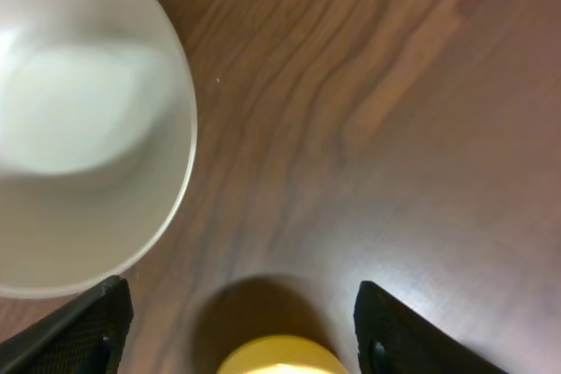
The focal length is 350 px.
Question: From the camera, how far is the yellow cup?
[a] 21.0 cm
[b] 42.5 cm
[c] 86.3 cm
Answer: [a]

Question: What is the depth gap between the gripper fingertips and the white bowl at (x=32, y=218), along the approach direction only?
[a] 11.0 cm
[b] 23.4 cm
Answer: [a]

Question: What side-to-side motion aligns the claw with the yellow cup?
[a] right: 2.4 cm
[b] left: 2.4 cm
Answer: [a]

Question: What side-to-side motion aligns the claw with the white bowl?
[a] left: 12.7 cm
[b] right: 12.7 cm
Answer: [a]

